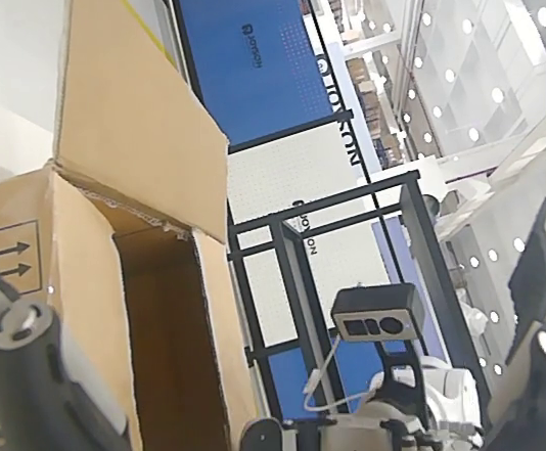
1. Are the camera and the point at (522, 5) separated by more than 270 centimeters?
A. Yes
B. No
A
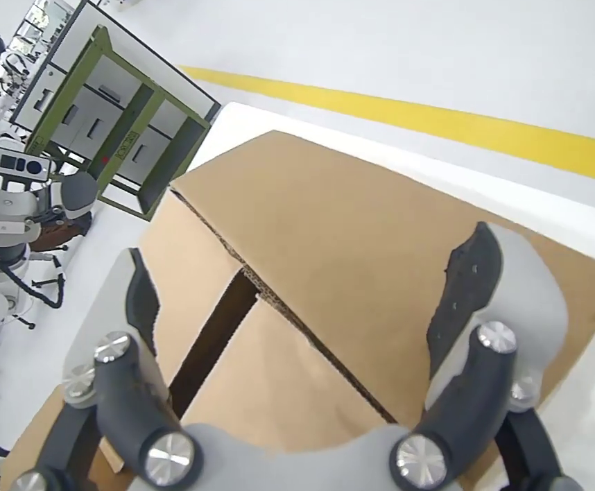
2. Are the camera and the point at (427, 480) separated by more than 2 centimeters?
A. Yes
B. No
A
